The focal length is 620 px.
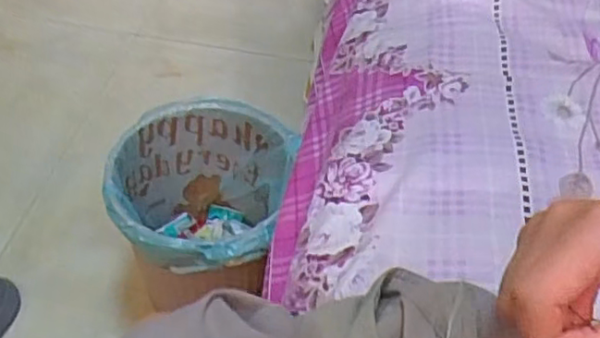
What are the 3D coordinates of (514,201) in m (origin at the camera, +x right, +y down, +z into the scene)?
(0.193, 0.030, 0.558)

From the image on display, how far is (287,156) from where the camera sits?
833 millimetres

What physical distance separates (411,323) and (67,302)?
0.728 metres

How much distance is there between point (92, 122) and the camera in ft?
4.048

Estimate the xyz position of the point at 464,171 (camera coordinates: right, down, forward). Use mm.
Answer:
(154, 2, 579)

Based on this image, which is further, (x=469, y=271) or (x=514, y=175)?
(x=514, y=175)

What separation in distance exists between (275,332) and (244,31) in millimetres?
1143

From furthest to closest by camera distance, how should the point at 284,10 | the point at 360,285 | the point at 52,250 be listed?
1. the point at 284,10
2. the point at 52,250
3. the point at 360,285

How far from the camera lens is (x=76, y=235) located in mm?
1023

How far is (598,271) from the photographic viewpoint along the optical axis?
24.9 centimetres

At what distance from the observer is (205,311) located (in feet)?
1.150

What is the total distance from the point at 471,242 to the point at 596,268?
0.936ft

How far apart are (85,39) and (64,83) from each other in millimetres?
128

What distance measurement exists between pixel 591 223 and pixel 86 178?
3.376ft

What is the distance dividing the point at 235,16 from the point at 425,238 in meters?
1.031

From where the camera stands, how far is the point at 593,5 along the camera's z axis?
31.43 inches

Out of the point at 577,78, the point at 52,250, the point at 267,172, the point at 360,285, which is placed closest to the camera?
the point at 360,285

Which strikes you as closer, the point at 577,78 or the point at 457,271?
the point at 457,271

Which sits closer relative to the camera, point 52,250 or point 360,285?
point 360,285

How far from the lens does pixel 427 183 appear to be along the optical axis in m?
0.573

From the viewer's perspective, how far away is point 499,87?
0.673 meters

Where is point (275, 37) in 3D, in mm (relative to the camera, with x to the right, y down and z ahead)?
(-55, -299, 1402)

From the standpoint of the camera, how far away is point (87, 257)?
3.253 ft
